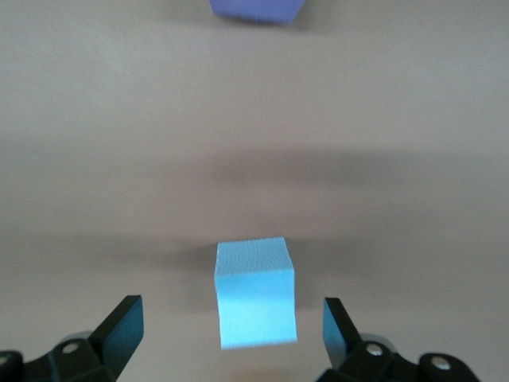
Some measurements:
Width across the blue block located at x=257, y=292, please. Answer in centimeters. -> Roughly 5.8 cm.
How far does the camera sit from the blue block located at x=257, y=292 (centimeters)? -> I'd estimate 22.6 cm.
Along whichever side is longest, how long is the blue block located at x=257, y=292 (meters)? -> That's around 0.084 m.
